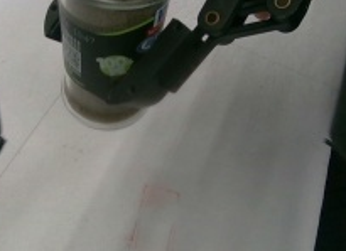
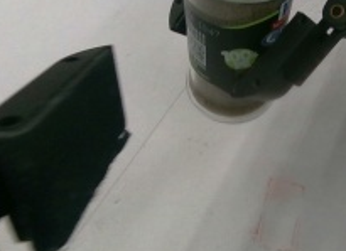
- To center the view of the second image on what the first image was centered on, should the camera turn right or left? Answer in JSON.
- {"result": "right"}
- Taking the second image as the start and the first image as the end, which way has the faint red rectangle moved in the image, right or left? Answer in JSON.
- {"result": "left"}
